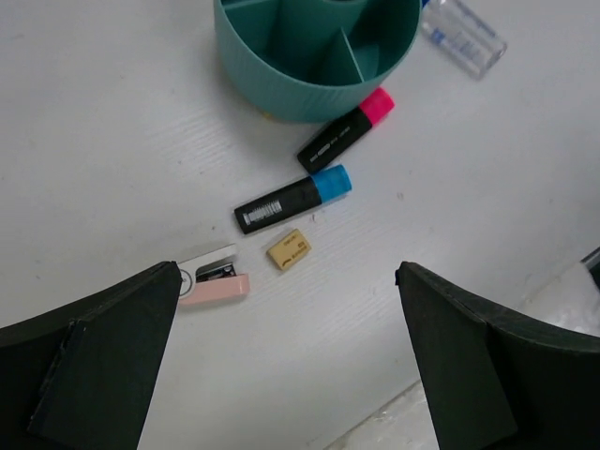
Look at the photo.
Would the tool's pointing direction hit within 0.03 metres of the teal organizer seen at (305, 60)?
Yes.

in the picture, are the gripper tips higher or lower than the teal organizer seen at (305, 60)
Lower.

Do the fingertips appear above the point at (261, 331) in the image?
Yes.

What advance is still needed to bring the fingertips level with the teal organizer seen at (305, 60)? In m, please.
0.198 metres.

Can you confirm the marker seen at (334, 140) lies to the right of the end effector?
Yes.

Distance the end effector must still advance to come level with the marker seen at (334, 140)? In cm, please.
18.4 centimetres.

